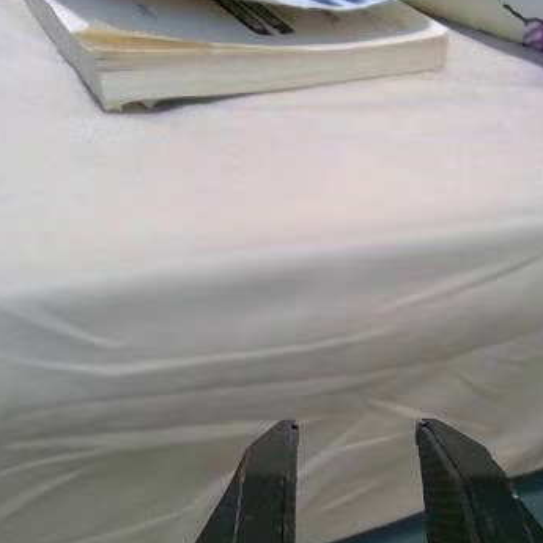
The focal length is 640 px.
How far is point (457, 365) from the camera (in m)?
0.303
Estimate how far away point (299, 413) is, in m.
0.283
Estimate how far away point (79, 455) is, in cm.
25.1
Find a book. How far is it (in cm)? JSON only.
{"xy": [147, 48], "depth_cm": 28.6}
